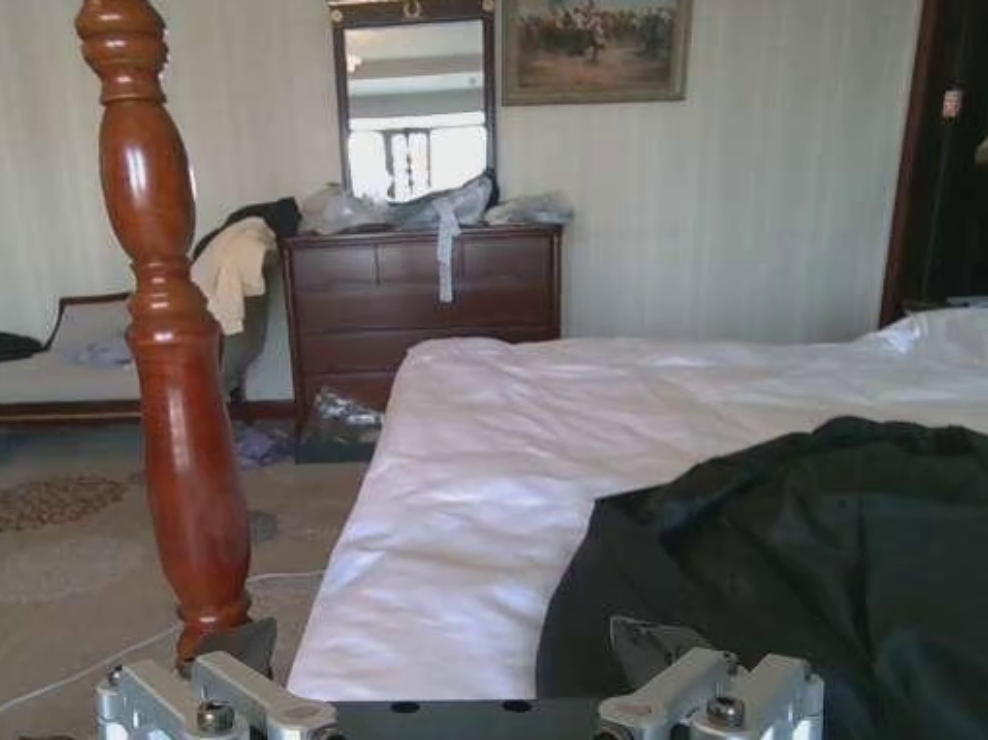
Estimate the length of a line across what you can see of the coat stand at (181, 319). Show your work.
Real span ≈ 7.4 cm
Endpoints: (130, 328), (210, 315)
Span in the image = √((210 - 130)² + (328 - 315)²) = 81 px
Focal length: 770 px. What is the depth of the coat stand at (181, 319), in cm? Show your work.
Depth = focal length · real span / span in the image = 770 · 7.4 / 81 = 70.3 cm
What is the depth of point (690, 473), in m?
0.658
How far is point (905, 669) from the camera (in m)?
0.383
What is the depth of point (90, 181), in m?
3.630
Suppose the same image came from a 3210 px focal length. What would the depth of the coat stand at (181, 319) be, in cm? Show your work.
Depth = focal length · real span / span in the image = 3210 · 7.4 / 81 = 293.3 cm
